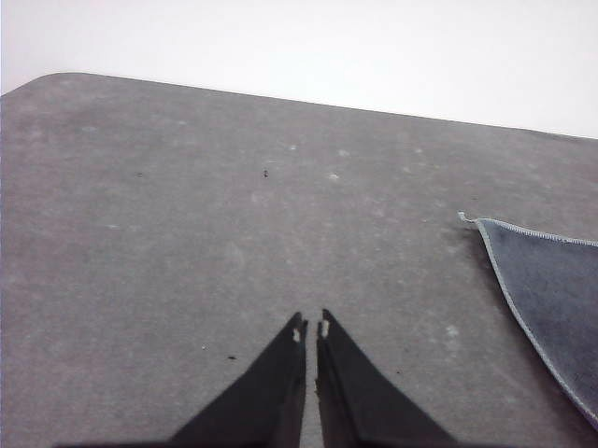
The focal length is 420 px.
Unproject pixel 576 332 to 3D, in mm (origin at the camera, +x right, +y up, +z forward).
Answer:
(196, -81, 314)

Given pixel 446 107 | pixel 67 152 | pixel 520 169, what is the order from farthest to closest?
pixel 446 107 → pixel 520 169 → pixel 67 152

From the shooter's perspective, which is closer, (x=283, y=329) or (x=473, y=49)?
(x=283, y=329)

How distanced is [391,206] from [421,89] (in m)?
0.339

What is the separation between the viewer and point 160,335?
0.260 m

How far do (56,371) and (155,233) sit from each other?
137 millimetres

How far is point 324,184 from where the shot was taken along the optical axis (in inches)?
18.40

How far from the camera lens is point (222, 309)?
286 mm

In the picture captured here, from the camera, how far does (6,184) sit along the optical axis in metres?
0.375

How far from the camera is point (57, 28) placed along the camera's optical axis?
24.85 inches

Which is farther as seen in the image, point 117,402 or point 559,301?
point 559,301

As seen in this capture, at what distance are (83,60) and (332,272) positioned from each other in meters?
0.568

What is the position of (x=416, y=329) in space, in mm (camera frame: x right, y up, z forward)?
(73, -74, 296)

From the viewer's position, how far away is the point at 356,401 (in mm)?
79

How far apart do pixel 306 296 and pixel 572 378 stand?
18.0 cm

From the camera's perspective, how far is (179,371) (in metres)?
0.241

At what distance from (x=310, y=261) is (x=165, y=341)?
13.0 centimetres

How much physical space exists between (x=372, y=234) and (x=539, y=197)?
25.6cm

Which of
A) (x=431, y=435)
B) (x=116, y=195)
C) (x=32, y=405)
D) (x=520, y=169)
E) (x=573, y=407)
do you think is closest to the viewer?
(x=431, y=435)

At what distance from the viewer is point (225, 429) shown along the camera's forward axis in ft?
0.232

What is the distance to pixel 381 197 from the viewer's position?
0.460 metres

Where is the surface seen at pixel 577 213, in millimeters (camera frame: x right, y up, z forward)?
(309, 12, 495)

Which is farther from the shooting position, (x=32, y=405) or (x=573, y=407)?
(x=573, y=407)
